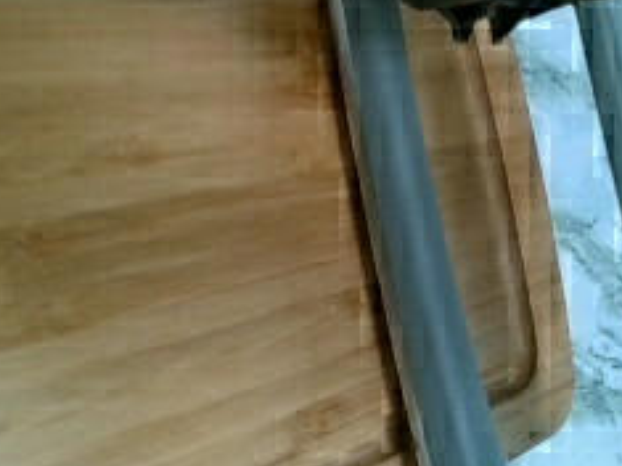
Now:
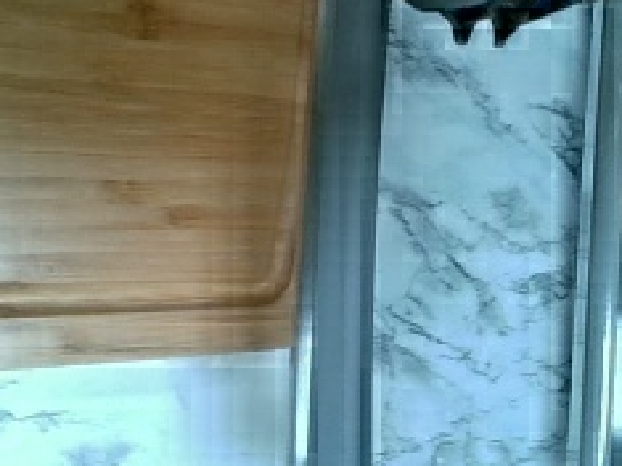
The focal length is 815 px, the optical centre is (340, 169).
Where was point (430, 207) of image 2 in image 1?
[588, 228]
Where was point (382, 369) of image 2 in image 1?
[604, 419]
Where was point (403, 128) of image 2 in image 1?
[543, 149]
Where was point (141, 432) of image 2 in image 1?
out of view
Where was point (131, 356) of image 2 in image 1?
out of view
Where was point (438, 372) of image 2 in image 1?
out of view
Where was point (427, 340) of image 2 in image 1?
out of view
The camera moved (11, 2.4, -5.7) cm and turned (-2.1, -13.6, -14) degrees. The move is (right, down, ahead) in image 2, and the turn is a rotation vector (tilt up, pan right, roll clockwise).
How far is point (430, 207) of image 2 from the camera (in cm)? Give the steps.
In image 1: (588, 228)
Lens distortion: small
Without the rotation = (588, 228) rotated by (2.1, 13.6, 14) degrees = (796, 292)
Disparity in x = 796 - 430 = 366 px
Pixels from centre = 796 - 340 = 456 px
Depth = (focal length * move right - pixels from centre * move ahead) / disparity = (815 * 11 - 456 * (-5.7)) / 366 = (8965 - (-2599.2)) / 366 = 11564.2 / 366 = 31.6 cm
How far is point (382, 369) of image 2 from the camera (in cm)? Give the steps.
In image 1: (604, 419)
Lens distortion: small
Without the rotation = (604, 419) rotated by (2.1, 13.6, 14) degrees = (758, 497)
Disparity in x = 758 - 382 = 376 px
Pixels from centre = 758 - 340 = 418 px
Depth = (focal length * move right - pixels from centre * move ahead) / disparity = (815 * 11 - 418 * (-5.7)) / 376 = (8965 - (-2382.6)) / 376 = 11347.6 / 376 = 30.2 cm
